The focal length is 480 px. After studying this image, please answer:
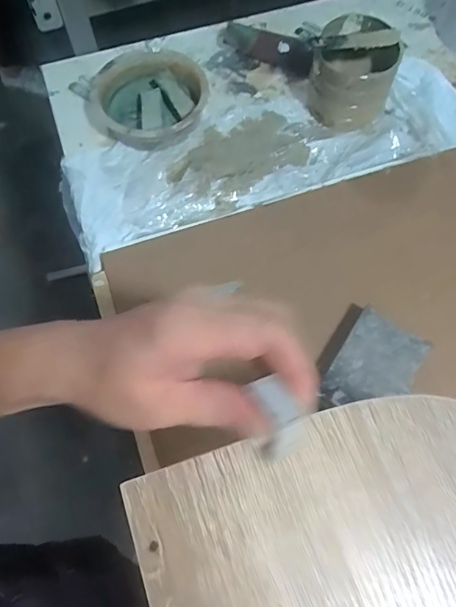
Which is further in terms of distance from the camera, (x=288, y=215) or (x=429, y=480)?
(x=288, y=215)

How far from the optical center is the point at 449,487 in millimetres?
239

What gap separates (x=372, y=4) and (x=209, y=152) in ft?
1.025

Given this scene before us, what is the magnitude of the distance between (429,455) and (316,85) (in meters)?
0.449

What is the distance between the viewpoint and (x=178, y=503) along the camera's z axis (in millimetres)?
237

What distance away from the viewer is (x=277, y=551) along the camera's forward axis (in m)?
0.229

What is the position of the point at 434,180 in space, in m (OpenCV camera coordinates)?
(0.219, -0.131, 0.510)

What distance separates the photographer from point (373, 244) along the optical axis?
1.645 ft

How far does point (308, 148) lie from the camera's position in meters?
0.544

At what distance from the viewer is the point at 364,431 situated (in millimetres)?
250

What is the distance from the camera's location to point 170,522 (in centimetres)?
23.5

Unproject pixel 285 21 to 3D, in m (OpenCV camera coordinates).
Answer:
(0.077, -0.376, 0.641)

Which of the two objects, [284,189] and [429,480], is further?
[284,189]

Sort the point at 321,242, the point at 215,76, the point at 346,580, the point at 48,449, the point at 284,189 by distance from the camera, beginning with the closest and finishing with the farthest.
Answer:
1. the point at 346,580
2. the point at 321,242
3. the point at 284,189
4. the point at 215,76
5. the point at 48,449

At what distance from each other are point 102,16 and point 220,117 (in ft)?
3.306

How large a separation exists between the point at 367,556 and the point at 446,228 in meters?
0.385

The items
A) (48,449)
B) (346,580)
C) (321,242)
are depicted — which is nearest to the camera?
(346,580)

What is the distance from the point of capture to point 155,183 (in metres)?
0.528

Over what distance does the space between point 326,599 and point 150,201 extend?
40.5 cm

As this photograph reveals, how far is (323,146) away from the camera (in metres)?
0.547

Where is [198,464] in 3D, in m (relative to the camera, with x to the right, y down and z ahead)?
(-0.015, 0.082, 0.244)

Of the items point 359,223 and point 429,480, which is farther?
point 359,223

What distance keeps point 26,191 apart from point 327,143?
1336 millimetres
